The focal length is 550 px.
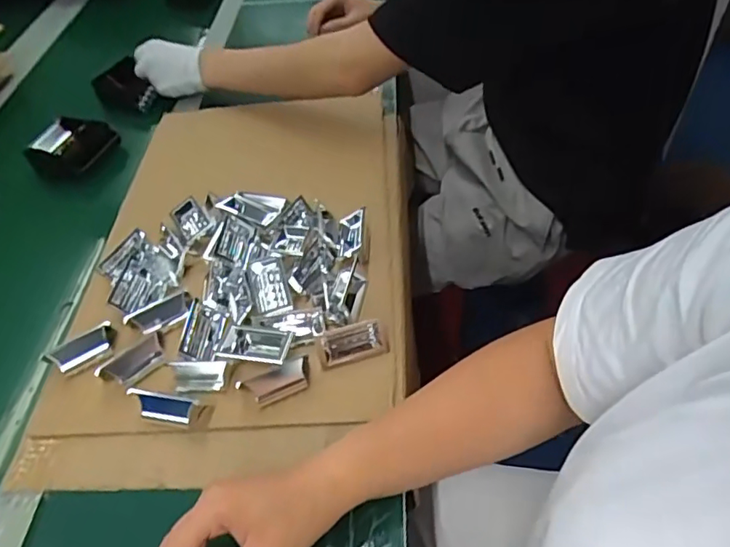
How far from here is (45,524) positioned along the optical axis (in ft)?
1.44

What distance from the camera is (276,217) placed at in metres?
0.61

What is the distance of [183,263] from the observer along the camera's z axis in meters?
0.59

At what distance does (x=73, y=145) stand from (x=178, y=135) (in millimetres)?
143

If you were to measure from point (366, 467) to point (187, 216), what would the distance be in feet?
1.29

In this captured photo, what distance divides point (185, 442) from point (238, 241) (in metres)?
0.24

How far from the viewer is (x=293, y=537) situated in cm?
35.4

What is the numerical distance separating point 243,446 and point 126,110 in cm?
63.4

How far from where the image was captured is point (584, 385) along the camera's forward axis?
0.38 meters

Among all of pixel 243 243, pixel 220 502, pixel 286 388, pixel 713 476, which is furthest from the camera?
pixel 243 243

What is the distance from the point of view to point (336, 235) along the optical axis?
64.4 centimetres

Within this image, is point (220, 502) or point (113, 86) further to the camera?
point (113, 86)

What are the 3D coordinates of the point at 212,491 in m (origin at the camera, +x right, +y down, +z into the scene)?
(-0.095, 0.136, 0.341)

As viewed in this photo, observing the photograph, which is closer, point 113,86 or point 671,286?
point 671,286

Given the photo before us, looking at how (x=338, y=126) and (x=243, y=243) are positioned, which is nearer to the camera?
(x=243, y=243)

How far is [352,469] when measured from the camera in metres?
0.39

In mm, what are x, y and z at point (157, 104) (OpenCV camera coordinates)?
(-323, -263, 852)

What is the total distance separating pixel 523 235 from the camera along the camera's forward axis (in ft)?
2.85

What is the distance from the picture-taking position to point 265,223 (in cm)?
62.2

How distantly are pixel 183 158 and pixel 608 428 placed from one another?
0.69 m

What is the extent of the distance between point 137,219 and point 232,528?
2.034 feet

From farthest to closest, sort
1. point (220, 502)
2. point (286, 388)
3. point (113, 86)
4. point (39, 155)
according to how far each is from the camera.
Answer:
1. point (113, 86)
2. point (39, 155)
3. point (286, 388)
4. point (220, 502)

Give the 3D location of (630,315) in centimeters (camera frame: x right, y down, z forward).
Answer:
(16.6, 2.6, 34.3)
